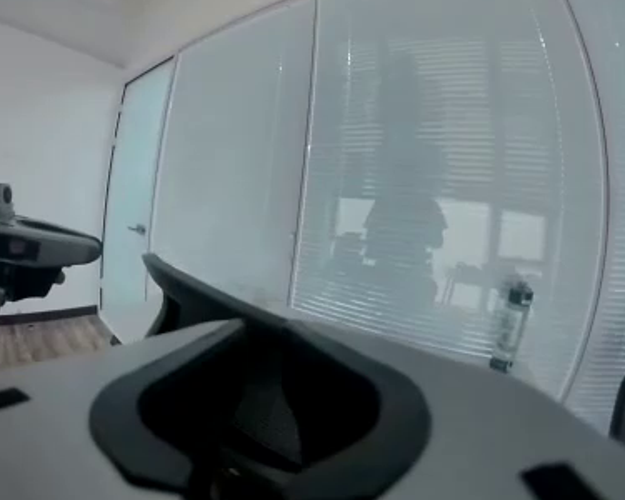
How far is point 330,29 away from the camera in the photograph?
2.822ft

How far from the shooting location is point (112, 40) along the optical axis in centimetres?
152.6

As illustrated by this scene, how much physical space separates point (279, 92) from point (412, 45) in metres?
0.609

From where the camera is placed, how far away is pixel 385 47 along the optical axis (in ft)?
2.550

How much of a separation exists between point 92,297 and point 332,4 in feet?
10.075

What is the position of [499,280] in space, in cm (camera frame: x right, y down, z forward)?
(57.3, 11.3, 71.3)

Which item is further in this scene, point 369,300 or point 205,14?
point 205,14

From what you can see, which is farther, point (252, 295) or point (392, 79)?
point (252, 295)

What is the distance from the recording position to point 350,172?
0.889 m

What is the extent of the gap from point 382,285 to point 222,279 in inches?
29.76

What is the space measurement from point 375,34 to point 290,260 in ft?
3.285

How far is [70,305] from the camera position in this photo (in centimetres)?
180.8

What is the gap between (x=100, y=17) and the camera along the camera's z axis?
1.313 meters

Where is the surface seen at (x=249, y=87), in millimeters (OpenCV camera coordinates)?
(-310, -817, 1074)

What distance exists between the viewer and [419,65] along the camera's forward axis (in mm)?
740

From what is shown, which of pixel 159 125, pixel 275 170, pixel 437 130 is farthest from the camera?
pixel 159 125

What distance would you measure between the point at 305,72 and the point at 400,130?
51.4cm

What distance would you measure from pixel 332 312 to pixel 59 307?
8.315ft

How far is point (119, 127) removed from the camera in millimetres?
1821

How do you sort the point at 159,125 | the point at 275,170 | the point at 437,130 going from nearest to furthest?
the point at 437,130 < the point at 275,170 < the point at 159,125

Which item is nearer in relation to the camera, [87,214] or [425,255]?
[425,255]

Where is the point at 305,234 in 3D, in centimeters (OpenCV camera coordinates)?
(-2.5, -6.1, 98.8)

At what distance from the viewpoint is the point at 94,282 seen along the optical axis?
6.558ft
